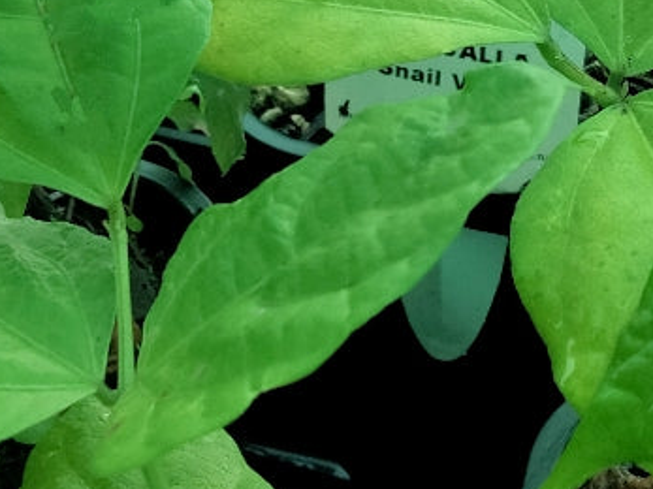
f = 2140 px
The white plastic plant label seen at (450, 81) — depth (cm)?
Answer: It's 58.6 cm away.
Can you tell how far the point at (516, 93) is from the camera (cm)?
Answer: It's roughly 36.3 cm from the lens.
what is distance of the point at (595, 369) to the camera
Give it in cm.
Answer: Roughly 39.1 cm.
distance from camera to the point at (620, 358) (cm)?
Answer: It's roughly 38.5 cm from the lens.
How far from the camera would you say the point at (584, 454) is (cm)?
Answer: Somewhere near 38.1 cm.
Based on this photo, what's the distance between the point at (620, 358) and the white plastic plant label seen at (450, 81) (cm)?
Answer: Estimated: 20.6 cm.
